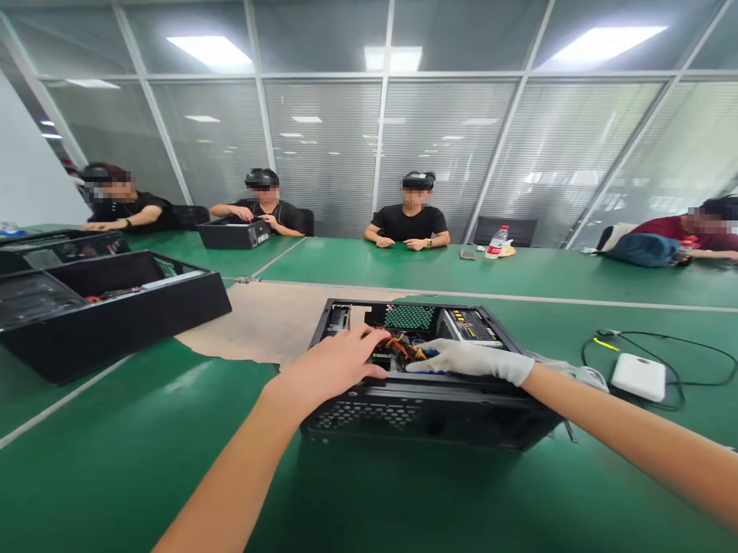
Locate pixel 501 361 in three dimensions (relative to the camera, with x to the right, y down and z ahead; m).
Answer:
(0.176, 0.151, 0.327)

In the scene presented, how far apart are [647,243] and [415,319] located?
1.66 metres

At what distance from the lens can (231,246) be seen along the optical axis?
1.39 m

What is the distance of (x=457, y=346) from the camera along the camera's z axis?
0.36 m

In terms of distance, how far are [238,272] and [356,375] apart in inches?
37.78

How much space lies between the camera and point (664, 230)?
181.5cm

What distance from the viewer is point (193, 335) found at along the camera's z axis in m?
0.62

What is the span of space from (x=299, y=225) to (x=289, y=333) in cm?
137.1

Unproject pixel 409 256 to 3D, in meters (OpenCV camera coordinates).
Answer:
(0.234, -0.150, 1.419)

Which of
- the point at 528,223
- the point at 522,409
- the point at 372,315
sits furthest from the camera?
the point at 528,223

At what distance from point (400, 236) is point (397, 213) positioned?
208 millimetres

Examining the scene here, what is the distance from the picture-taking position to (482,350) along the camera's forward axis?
13.57 inches

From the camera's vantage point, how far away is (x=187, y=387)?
0.46 m

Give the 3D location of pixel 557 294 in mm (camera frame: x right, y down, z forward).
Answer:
(821, 106, 1097)

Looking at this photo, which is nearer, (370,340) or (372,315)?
(370,340)

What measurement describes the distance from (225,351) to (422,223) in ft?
4.78

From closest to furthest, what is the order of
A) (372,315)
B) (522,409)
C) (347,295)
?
(522,409), (372,315), (347,295)

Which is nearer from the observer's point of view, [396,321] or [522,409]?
[522,409]

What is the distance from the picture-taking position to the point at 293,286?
0.88m

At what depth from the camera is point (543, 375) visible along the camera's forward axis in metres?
0.29

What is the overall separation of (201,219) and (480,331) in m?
3.30

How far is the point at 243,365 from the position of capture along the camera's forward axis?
519 millimetres
